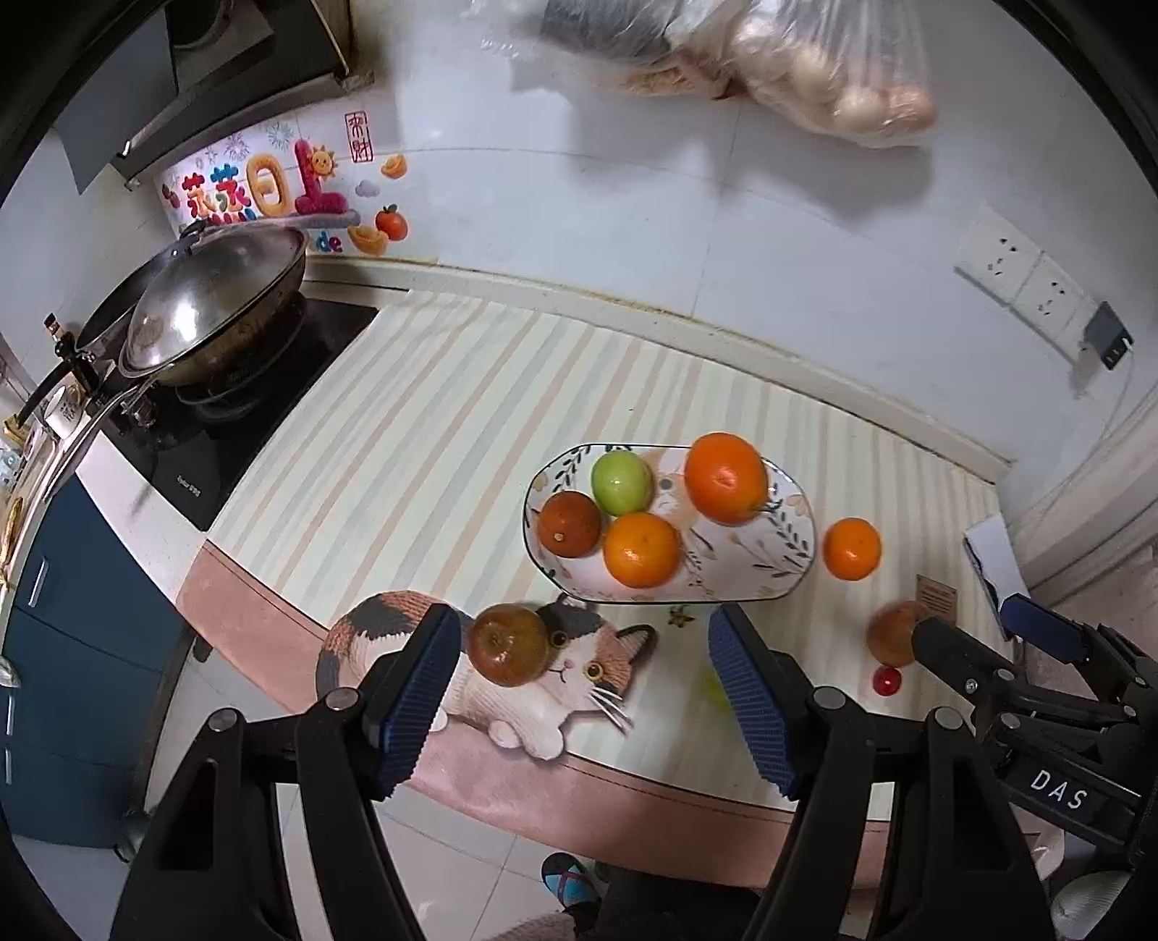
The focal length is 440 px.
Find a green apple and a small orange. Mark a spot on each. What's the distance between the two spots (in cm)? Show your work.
Green apple: at (621, 478), depth: about 37.2 cm
Small orange: at (641, 543), depth: about 34.0 cm
Gap across the image: about 5.3 cm
Depth gap = 37.2 - 34.0 = 3.2 cm
Straight-line distance = sqrt(gap across the image^2 + depth gap^2) = sqrt(5.3^2 + 3.2^2) = 6.2 cm
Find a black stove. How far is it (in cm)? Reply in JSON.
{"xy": [207, 433], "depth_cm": 44.5}
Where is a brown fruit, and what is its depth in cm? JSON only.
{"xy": [508, 648], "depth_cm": 29.8}
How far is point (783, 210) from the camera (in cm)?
34.8
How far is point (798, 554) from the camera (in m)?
0.380
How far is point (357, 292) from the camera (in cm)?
59.8
